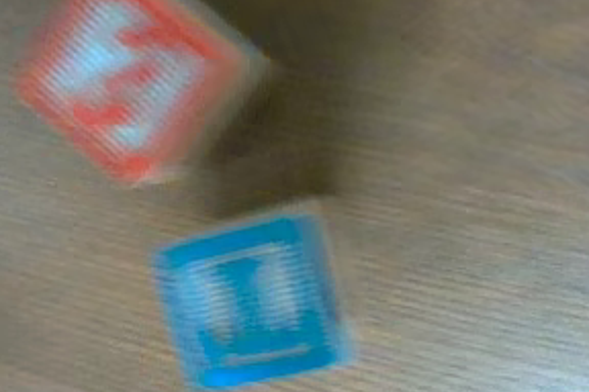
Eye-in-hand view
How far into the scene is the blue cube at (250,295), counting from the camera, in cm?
12.4
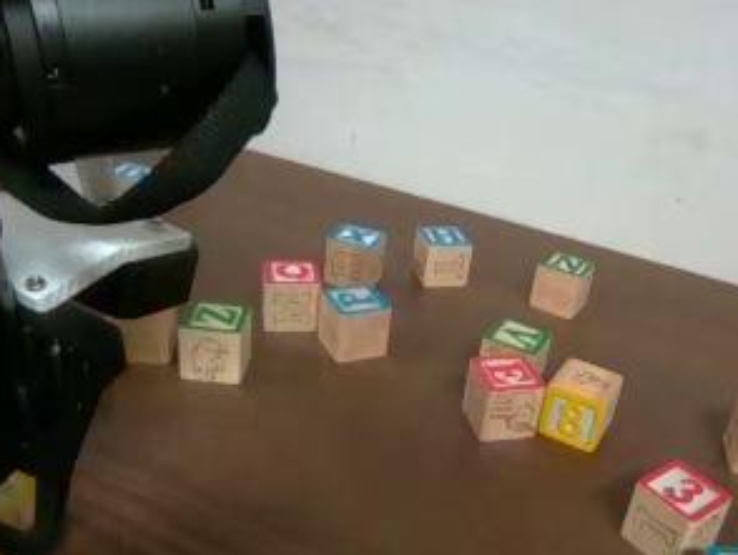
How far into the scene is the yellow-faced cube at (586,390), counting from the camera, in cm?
40.0
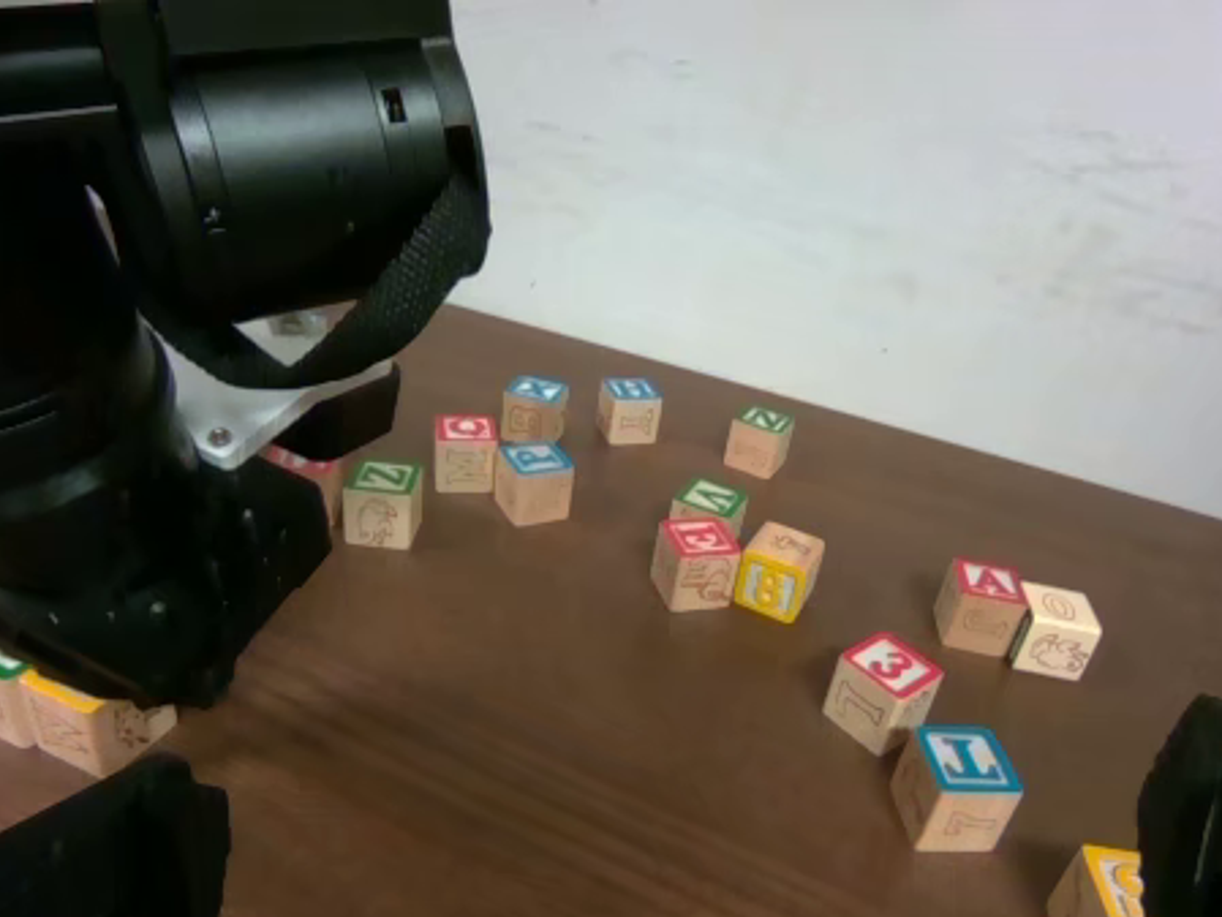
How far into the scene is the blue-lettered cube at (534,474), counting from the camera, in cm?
43.5
